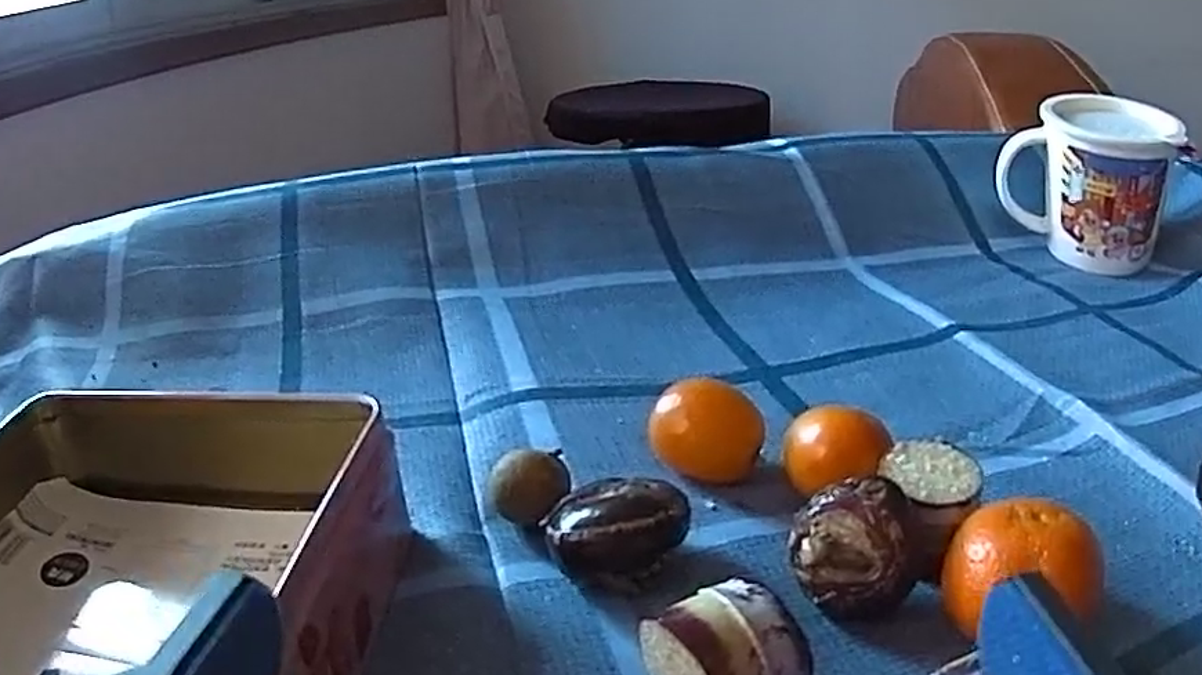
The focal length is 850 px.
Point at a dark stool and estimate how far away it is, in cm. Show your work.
Position in the image: (638, 113)
Edge pixels: (546, 113), (770, 113)
Span in pixels = 770 - 546 = 224 px
Actual span ≈ 57.6 cm
Depth = focal length × actual span / span in pixels = 850 × 57.6 / 224 = 218.6 cm
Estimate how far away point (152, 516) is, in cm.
26.5
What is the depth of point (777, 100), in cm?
247.4
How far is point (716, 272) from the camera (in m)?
0.458
